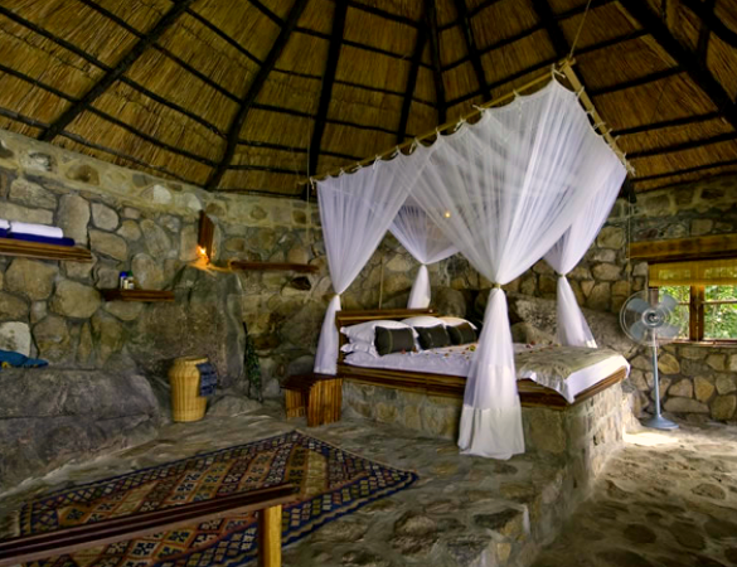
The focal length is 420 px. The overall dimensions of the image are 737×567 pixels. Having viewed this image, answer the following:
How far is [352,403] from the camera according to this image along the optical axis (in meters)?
4.48

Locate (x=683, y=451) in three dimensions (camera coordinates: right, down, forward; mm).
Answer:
(3063, 1637, 4019)

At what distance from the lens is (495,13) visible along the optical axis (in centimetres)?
388

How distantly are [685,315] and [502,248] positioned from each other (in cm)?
334

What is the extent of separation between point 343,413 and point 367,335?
880mm

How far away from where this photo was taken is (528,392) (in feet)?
10.7

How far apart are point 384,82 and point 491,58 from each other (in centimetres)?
114

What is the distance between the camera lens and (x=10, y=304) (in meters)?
3.55

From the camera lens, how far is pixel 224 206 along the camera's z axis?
525 centimetres

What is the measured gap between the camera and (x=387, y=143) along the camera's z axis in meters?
5.39

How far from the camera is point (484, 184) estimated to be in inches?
131

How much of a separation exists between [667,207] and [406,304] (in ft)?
11.8

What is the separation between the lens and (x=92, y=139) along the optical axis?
13.2 ft

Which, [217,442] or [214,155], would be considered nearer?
[217,442]

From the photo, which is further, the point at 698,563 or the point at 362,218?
the point at 362,218

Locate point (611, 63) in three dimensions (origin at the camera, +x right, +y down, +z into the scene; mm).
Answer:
(2345, -2117, 4052)

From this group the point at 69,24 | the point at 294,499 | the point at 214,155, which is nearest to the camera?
the point at 294,499

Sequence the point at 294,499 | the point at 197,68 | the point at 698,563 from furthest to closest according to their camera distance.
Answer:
the point at 197,68 → the point at 698,563 → the point at 294,499

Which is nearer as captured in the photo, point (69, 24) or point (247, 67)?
point (69, 24)

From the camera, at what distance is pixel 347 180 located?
174 inches

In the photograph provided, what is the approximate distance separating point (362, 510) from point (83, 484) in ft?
6.15

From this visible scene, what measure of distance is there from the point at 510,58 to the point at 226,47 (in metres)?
2.75

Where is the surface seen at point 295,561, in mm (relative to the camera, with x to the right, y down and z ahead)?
(-343, 1306, 1959)
